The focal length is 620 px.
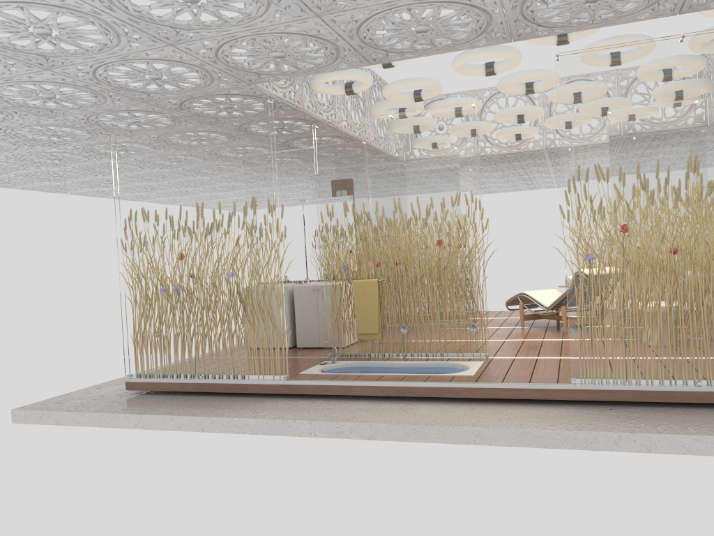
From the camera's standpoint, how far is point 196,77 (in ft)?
18.2

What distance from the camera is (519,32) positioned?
15.9 ft

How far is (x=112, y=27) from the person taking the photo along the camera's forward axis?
4.30 metres

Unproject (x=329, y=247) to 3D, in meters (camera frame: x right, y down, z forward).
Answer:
(-0.31, -0.23, 6.86)

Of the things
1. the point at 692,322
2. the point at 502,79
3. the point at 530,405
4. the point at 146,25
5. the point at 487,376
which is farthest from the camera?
the point at 502,79

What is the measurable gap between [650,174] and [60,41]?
4471mm

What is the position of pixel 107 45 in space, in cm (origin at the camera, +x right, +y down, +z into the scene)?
(-188, -167, 465)

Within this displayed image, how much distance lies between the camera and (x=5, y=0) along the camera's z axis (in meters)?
3.78

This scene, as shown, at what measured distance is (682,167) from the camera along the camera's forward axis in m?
4.57

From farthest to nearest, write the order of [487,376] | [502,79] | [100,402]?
1. [502,79]
2. [100,402]
3. [487,376]

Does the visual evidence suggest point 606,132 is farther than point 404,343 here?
No

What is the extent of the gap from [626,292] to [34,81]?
17.2ft

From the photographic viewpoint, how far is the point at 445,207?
642cm

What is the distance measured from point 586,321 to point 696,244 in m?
0.97

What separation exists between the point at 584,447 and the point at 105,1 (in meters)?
4.28

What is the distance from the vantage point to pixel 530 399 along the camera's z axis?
5.18m

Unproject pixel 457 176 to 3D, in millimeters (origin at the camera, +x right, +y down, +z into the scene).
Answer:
(1031, -944, 6368)

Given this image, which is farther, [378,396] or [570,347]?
[378,396]

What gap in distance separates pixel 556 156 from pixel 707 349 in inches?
302

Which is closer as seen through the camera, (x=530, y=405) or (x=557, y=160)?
(x=530, y=405)

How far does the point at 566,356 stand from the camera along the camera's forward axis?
6.16m

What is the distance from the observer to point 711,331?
4.54m

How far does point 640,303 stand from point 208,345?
3831mm
